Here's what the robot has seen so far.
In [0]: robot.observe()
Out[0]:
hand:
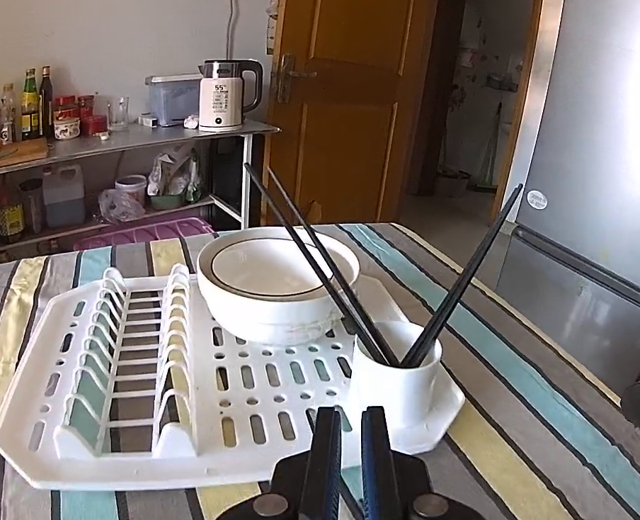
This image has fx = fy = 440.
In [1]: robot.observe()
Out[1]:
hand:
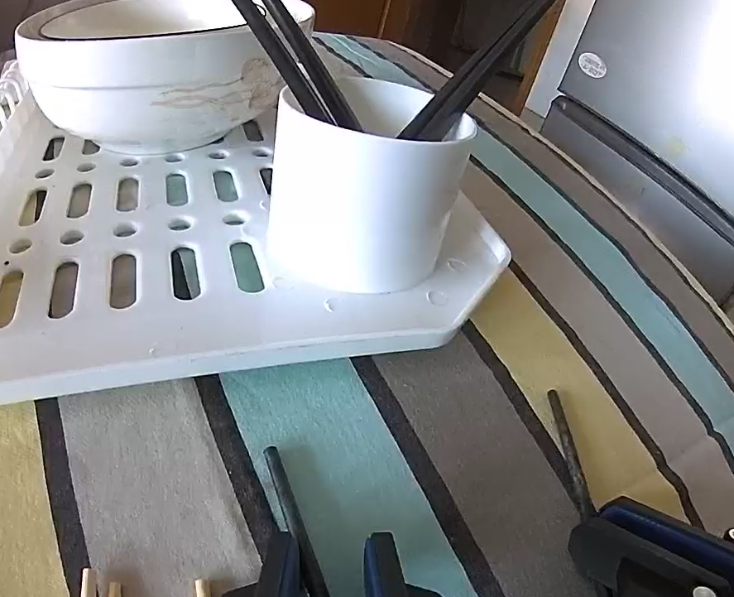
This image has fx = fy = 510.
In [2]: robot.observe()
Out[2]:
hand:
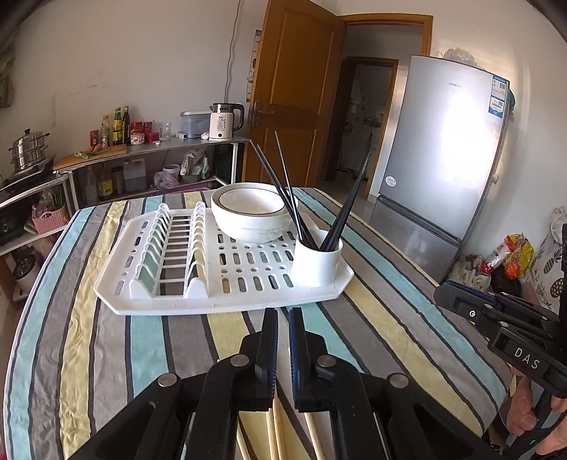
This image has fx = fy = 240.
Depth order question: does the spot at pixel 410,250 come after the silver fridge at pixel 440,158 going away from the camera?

yes

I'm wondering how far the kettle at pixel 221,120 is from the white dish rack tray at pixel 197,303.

About 1249 millimetres apart.

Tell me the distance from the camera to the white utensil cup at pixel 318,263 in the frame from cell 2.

The white utensil cup at pixel 318,263 in the frame from cell 2 sits about 313 millimetres away.

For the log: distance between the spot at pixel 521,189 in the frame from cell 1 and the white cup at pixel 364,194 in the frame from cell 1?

Straight line: 193 millimetres.

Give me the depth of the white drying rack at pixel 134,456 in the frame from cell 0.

About 270 millimetres.

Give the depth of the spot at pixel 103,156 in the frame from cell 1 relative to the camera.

It's 236 millimetres away.

